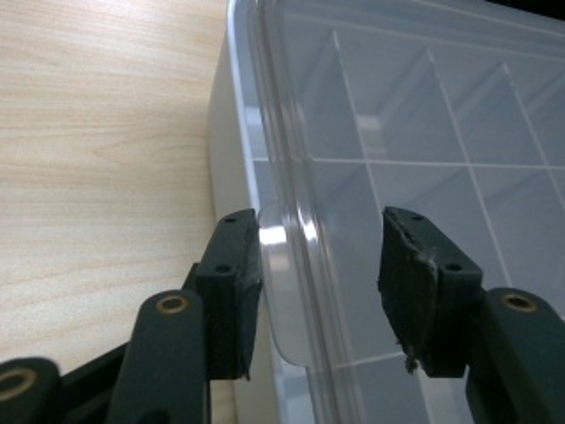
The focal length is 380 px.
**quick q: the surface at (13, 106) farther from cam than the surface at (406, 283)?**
Yes.

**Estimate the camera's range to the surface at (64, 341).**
15.7 cm.

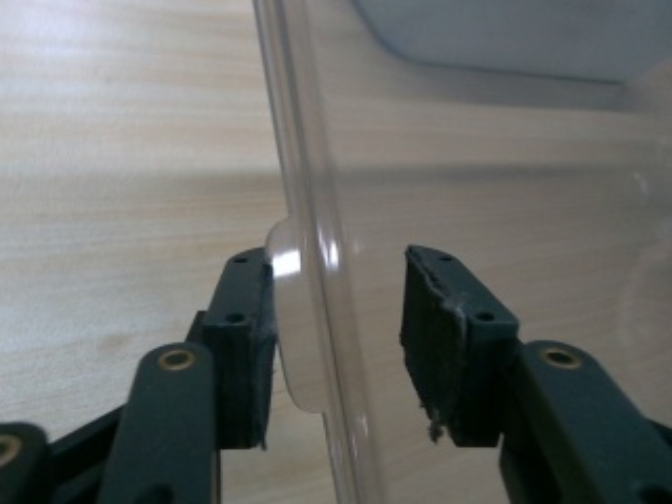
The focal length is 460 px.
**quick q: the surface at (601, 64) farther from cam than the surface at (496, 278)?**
Yes.

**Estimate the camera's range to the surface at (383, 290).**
19.4 cm.

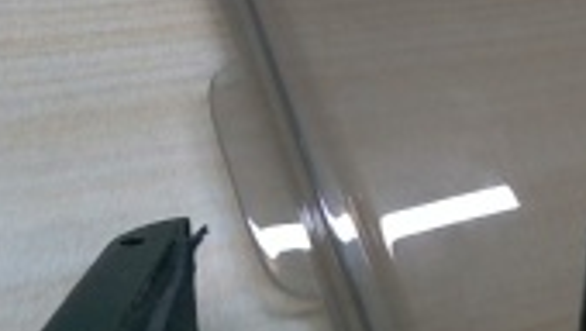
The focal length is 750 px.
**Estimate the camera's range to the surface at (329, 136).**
16.8 cm.

